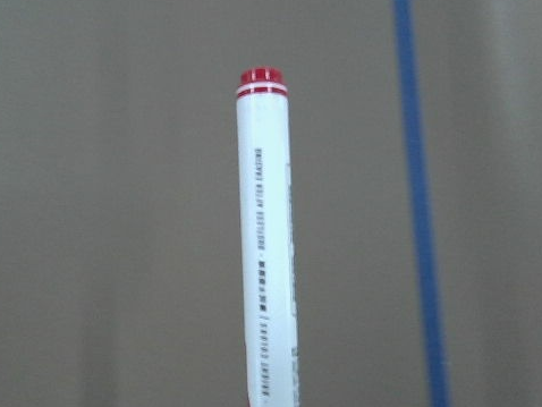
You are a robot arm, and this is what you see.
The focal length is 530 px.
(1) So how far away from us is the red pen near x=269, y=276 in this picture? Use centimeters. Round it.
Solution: 14cm
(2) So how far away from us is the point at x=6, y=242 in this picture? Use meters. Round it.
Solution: 0.30m
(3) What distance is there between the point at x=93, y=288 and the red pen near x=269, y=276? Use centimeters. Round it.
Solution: 19cm
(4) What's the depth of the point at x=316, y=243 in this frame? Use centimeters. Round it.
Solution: 30cm
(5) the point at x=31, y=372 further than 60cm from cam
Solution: no
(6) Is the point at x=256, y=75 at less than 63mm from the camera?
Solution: no
